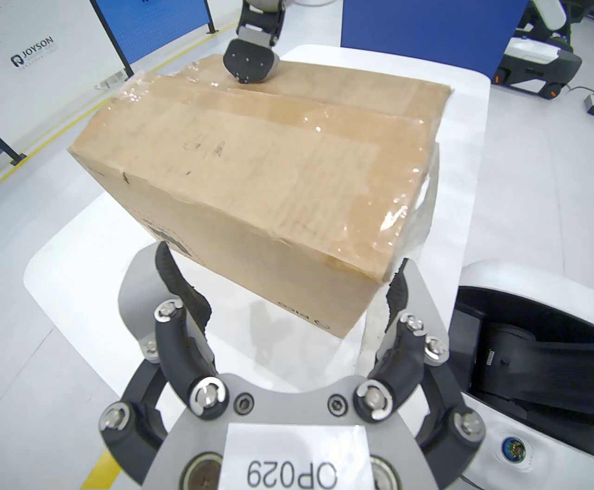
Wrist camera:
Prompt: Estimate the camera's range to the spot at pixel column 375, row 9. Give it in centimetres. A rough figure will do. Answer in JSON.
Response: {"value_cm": 77}

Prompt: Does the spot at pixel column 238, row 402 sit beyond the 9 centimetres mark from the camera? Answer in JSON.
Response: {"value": false}

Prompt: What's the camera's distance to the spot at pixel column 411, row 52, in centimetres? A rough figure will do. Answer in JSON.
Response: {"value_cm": 82}

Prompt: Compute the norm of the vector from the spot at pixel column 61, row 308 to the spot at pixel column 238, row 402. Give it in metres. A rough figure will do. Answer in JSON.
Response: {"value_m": 0.38}

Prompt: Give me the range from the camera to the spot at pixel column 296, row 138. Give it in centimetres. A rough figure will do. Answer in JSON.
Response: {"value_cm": 16}

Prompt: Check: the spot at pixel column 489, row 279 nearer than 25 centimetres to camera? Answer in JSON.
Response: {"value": false}

